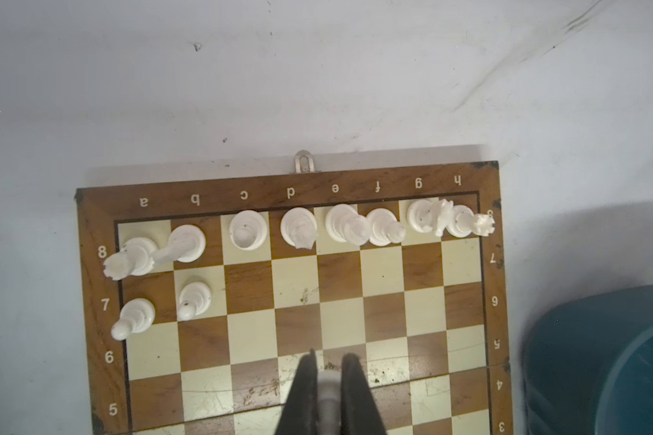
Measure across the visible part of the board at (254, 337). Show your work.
True span: about 23.9 cm
Edges: (87, 347), (507, 323)
Span in the image = sqrt((507 - 87)^2 + (347 - 323)^2) = 421 px
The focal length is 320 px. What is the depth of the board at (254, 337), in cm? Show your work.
Depth = focal length * true span / span in the image = 320 * 23.9 / 421 = 18.2 cm
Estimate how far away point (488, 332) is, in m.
0.202
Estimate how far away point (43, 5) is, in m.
0.175
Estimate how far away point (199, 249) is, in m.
0.168
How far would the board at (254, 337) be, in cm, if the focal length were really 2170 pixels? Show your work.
Depth = focal length * true span / span in the image = 2170 * 23.9 / 421 = 123.2 cm
